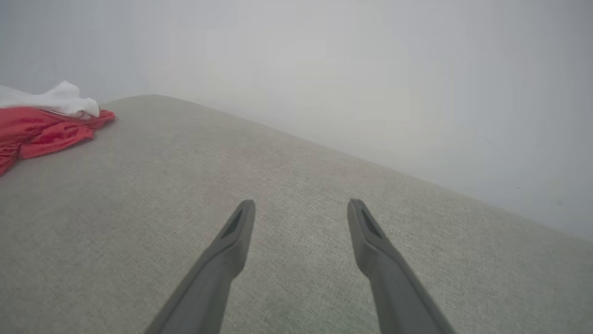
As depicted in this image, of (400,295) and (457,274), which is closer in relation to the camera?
(400,295)

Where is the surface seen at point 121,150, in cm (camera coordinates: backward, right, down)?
(-30.6, -23.6, -2.1)

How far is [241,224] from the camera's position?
0.289 feet

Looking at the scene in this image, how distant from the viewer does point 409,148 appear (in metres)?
0.436

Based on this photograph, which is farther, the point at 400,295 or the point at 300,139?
the point at 300,139

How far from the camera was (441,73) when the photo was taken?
0.355 m

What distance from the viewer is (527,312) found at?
165mm

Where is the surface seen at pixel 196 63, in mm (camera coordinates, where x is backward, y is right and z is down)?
(-598, -260, -272)

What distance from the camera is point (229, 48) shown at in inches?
20.58

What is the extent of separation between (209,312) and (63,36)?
1048mm

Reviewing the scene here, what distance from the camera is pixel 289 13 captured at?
41.9cm

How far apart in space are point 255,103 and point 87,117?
1.065 feet

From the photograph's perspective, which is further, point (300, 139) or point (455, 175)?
point (455, 175)

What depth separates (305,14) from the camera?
0.407 metres

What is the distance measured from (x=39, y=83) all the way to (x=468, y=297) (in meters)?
1.107

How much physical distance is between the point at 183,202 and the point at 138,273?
2.97 inches

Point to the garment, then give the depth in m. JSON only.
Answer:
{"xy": [41, 128], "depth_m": 0.298}

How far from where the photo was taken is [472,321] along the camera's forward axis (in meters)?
0.158
